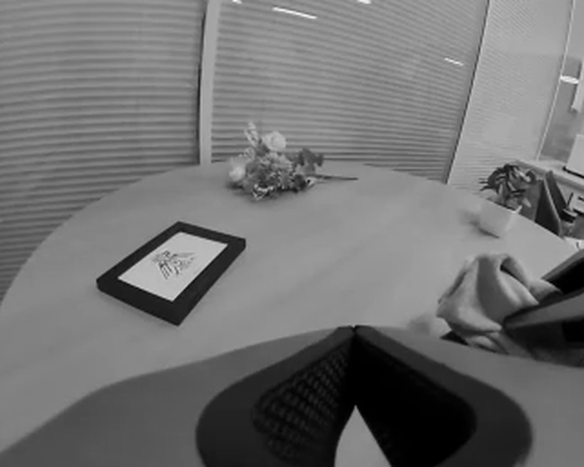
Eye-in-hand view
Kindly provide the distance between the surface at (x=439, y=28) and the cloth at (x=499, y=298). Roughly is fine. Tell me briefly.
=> Somewhere around 110cm.
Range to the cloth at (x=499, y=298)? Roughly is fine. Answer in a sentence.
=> The camera is 18cm from the cloth at (x=499, y=298).
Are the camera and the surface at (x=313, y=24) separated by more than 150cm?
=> Nope
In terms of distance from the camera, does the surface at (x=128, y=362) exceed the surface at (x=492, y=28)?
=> Nope
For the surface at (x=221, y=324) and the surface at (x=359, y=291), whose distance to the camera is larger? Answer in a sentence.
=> The surface at (x=359, y=291) is the more distant one.
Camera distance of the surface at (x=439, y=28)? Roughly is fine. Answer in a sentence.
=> The camera is 77cm from the surface at (x=439, y=28).
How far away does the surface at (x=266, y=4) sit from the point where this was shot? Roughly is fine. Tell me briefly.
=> Roughly 60cm.
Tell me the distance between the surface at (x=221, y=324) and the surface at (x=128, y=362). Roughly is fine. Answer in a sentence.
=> I get 9cm.
